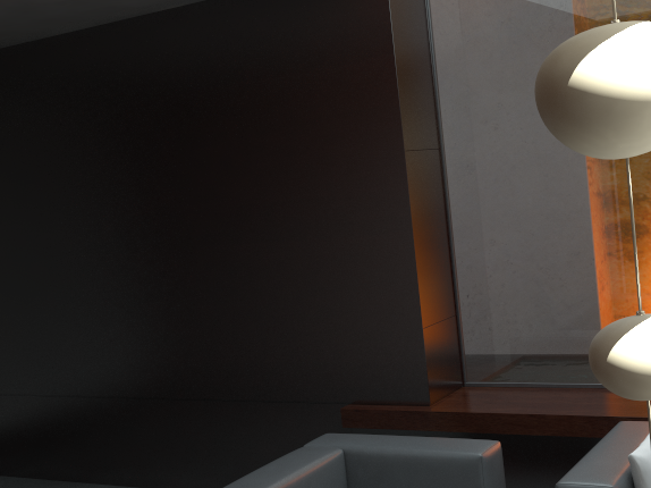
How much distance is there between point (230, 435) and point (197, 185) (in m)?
1.54

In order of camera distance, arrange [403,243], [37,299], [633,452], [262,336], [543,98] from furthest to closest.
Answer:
1. [37,299]
2. [262,336]
3. [403,243]
4. [633,452]
5. [543,98]

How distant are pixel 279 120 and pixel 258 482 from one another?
2326 millimetres

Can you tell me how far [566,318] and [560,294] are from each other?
13 centimetres

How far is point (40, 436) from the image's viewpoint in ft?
23.2

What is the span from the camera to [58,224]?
6740 millimetres

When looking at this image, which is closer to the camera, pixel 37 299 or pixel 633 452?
pixel 633 452

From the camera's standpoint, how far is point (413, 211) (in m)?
5.42

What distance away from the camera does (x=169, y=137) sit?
243 inches

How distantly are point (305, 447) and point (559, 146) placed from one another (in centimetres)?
214

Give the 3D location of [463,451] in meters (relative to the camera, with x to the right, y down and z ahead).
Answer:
(0.59, 0.89, 4.30)

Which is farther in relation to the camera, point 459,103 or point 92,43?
point 92,43

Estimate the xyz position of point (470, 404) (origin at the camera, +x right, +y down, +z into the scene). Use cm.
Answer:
(78, 86, 539)

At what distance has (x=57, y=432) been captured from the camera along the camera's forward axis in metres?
6.98

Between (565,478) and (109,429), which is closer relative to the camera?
(565,478)

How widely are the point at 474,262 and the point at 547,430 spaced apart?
113 centimetres

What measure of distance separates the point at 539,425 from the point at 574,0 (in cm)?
221

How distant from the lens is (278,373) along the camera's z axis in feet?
19.5

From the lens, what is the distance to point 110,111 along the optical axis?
6.39 meters

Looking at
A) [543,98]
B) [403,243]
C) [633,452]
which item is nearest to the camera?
[543,98]

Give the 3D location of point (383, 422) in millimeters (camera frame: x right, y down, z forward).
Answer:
(320, 978, 5494)

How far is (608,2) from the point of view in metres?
5.20

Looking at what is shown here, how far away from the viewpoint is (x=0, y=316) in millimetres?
7130
